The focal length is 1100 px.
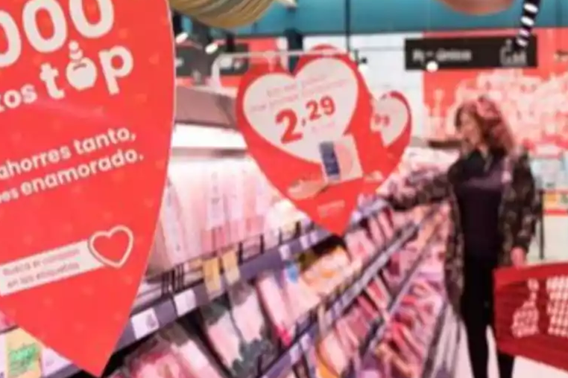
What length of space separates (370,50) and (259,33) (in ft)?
6.04

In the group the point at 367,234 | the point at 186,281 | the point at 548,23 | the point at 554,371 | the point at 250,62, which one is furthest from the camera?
the point at 548,23

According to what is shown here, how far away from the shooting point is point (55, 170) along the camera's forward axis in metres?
1.12

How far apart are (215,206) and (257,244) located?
1.13ft

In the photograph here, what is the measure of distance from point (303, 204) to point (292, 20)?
48.5 feet

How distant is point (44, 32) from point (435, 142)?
12.8 m

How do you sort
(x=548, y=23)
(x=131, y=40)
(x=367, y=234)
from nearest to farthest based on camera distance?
1. (x=131, y=40)
2. (x=367, y=234)
3. (x=548, y=23)

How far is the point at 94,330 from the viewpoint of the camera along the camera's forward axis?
1.12 meters

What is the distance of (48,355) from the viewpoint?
4.91 feet

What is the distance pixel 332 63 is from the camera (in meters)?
3.53

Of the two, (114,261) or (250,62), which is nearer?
(114,261)

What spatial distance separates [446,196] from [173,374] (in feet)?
19.0

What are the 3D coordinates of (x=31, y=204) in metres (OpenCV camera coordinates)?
(-0.26, 0.02, 1.12)

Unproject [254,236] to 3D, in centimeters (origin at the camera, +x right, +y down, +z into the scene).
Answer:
(-8, 13, 301)

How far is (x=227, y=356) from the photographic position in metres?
2.71

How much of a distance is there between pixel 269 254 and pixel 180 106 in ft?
1.58

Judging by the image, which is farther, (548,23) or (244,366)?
(548,23)

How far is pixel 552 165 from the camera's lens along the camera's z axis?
17137mm

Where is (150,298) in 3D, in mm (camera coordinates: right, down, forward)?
(-250, 204, 2055)

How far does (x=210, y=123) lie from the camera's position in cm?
341

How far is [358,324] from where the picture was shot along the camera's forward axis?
4817 millimetres

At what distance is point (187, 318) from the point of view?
109 inches

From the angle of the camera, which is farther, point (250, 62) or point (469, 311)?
point (250, 62)
